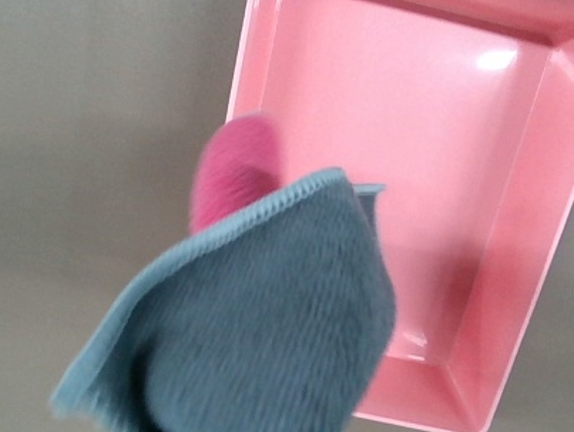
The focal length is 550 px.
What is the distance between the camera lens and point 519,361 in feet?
1.65

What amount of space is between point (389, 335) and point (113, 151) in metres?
0.39

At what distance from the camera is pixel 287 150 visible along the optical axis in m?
0.47

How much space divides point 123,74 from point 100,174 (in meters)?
0.09

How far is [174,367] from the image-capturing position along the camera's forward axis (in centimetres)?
12.6

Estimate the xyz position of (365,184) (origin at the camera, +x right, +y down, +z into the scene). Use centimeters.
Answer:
(6.6, -2.6, 46.8)

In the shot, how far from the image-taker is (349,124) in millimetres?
464

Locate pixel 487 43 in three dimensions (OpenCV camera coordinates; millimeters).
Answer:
(160, -137, 446)

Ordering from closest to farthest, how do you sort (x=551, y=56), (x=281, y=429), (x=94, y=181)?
(x=281, y=429)
(x=551, y=56)
(x=94, y=181)

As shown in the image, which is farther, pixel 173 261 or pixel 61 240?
pixel 61 240

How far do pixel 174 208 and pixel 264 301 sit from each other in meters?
0.37

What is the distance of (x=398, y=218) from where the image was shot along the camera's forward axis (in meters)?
0.48

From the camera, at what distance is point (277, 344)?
12.7 cm

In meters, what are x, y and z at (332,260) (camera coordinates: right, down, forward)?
(0.012, 0.011, 0.139)

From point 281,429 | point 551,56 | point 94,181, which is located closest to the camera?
point 281,429

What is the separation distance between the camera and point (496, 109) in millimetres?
456

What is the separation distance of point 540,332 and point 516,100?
0.21 m

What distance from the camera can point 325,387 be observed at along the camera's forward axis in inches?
4.83

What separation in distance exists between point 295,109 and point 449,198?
151 millimetres

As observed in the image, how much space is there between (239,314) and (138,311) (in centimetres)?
2.5

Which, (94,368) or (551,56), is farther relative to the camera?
(551,56)

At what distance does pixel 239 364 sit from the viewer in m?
0.12

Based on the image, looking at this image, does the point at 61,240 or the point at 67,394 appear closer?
the point at 67,394
